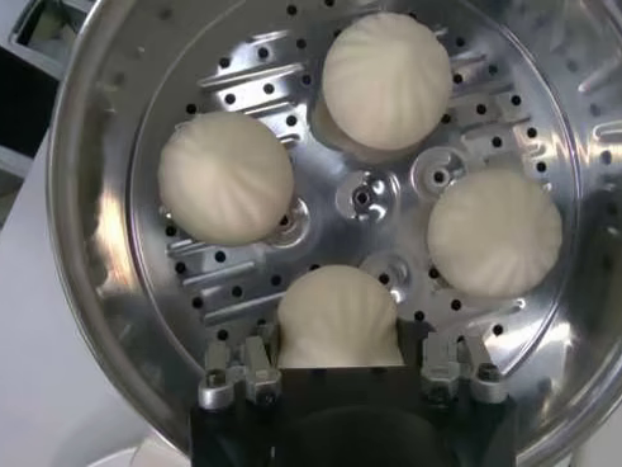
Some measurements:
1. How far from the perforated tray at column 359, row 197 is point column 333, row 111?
5.3 centimeters
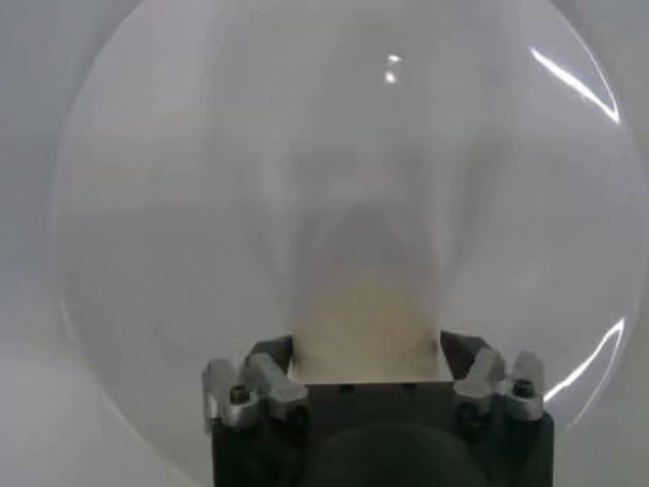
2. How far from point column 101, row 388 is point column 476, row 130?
25.5 centimeters
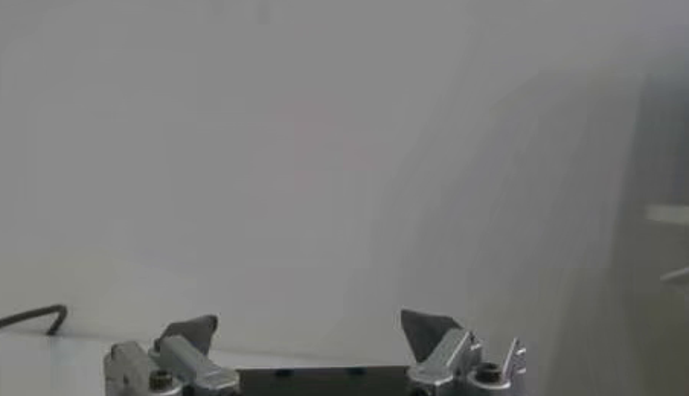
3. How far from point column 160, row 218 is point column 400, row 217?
27.0 centimeters
